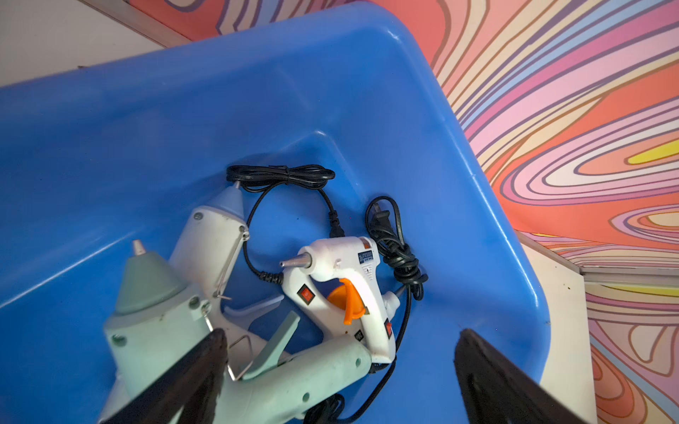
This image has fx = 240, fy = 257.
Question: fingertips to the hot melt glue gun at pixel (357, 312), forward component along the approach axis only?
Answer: ~8.3 cm.

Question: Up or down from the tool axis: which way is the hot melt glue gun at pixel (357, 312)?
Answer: Down.

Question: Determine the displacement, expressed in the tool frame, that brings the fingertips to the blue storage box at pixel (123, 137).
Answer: Left 9.8 cm / up 6.6 cm / forward 4.7 cm.

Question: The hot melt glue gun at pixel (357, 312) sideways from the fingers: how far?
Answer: Right 1.4 cm.

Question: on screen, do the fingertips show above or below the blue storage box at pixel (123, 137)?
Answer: Below.

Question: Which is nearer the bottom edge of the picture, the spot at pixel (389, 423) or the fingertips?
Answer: The spot at pixel (389, 423).

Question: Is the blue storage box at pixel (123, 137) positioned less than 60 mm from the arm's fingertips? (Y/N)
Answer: N.

